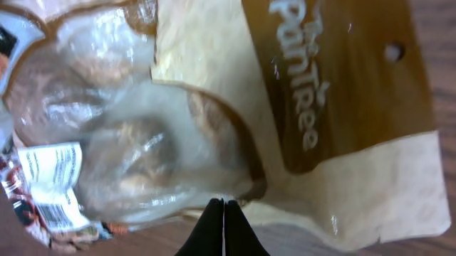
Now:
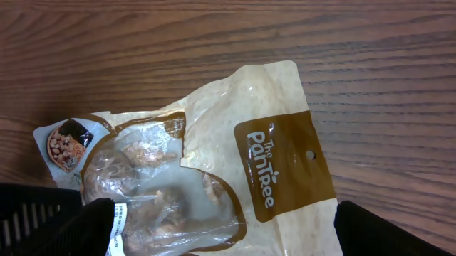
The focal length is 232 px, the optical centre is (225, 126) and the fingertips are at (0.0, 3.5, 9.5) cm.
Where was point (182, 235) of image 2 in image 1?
[163, 190]
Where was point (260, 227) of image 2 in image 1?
[292, 183]
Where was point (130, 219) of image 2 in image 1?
[87, 165]
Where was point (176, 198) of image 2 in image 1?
[149, 135]
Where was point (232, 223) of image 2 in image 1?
[241, 174]
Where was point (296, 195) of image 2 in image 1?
[359, 127]
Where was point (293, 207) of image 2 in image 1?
[352, 147]
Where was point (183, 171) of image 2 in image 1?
[161, 90]
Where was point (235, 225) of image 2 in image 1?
[246, 176]
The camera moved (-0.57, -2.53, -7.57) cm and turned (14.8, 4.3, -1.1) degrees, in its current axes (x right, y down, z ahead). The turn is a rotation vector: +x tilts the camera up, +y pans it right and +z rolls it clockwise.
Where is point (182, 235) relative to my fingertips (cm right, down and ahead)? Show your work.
Match in image 1: (163, 190)
Lens distortion: small
With the camera's turn undone = (163, 190) rotated by (-14.8, -4.3, 1.1) degrees = (133, 262)
Parallax in x = 133 - 182 = -49 px
Pixels from centre = 133 - 225 = -92 px
Depth = (focal length · move right - pixels from centre · move ahead) / parallax = (232 · (-0.57) - (-92) · (-7.57)) / (-49) = (-132.24 - 696.44) / (-49) = -828.68 / (-49) = 16.9 cm
Right of the camera = (x - centre x) · depth / focal length = (182 - 225) · 16.9 / 232 = -3.1 cm
Down from the camera = (y - centre y) · depth / focal length = (235 - 126) · 16.9 / 232 = 7.9 cm
Offset = (right, down, depth) - fingertips = (-3.1, 7.9, 16.9) - (0.0, 3.5, 9.5) = (-3.1, 4.4, 7.4) cm
Would closing now pinch that exact spot? no
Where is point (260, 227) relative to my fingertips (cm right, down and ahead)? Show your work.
Match in image 1: (292, 183)
Lens distortion: small
With the camera's turn undone = (292, 183) rotated by (-14.8, -4.3, 1.1) degrees = (278, 252)
Parallax in y = 252 - 227 = 25 px
Pixels from centre = 252 - 126 = 126 px
Depth = (focal length · move down - pixels from centre · move ahead) / parallax = (232 · (-2.53) - 126 · (-7.57)) / 25 = (-586.96 - (-953.82)) / 25 = 366.86 / 25 = 14.7 cm
Right of the camera = (x - centre x) · depth / focal length = (260 - 225) · 14.7 / 232 = 2.2 cm
Down from the camera = (y - centre y) · depth / focal length = (227 - 126) · 14.7 / 232 = 6.4 cm
Offset = (right, down, depth) - fingertips = (2.2, 6.4, 14.7) - (0.0, 3.5, 9.5) = (2.2, 2.9, 5.2) cm
Would closing now pinch that exact spot? no
